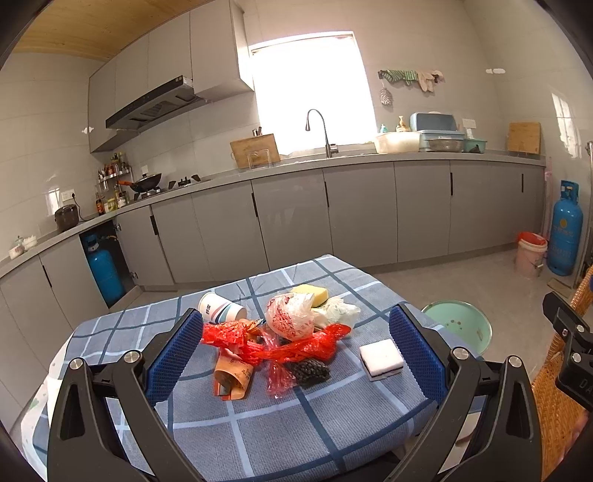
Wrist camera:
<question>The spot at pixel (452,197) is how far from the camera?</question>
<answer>120.5 centimeters.</answer>
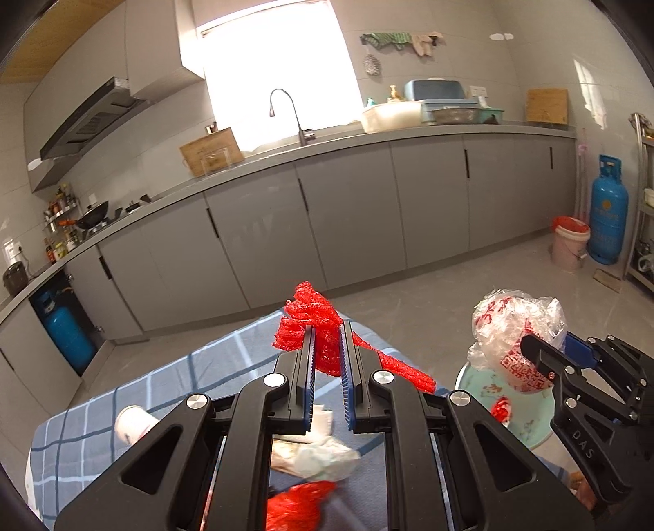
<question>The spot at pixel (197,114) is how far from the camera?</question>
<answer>127.7 centimeters.</answer>
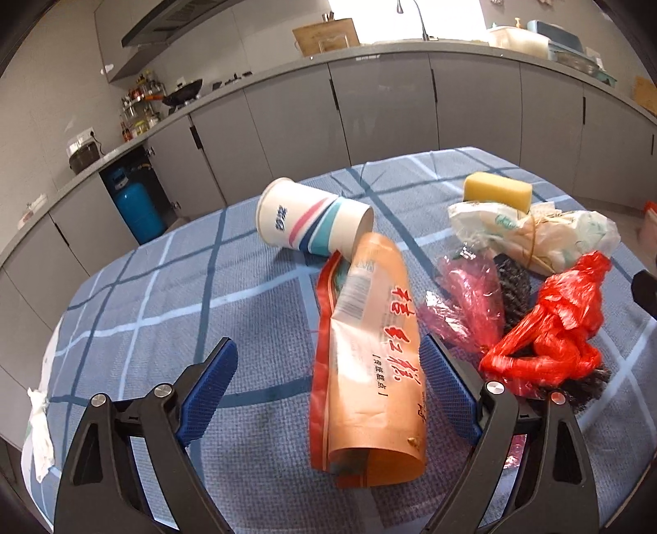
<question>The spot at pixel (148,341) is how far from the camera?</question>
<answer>21.1 centimeters.</answer>
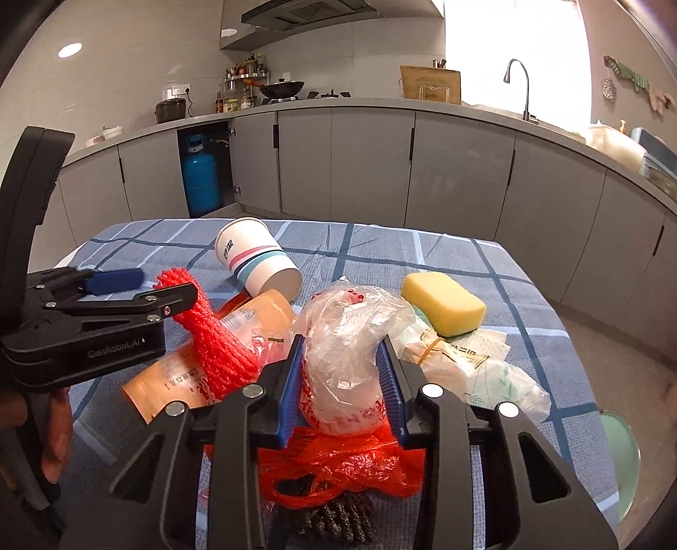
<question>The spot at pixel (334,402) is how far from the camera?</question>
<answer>10.2 centimeters.</answer>
